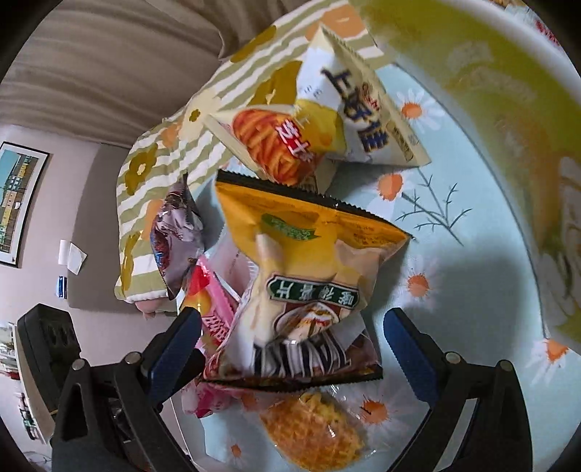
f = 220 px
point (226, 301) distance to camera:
158 mm
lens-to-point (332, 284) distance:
98 mm
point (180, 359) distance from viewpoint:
81 mm
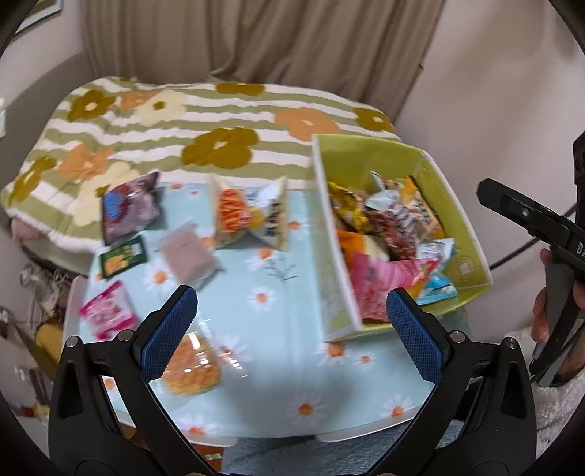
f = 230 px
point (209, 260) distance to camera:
309 mm
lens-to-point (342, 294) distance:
217 mm
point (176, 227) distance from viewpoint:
358 mm
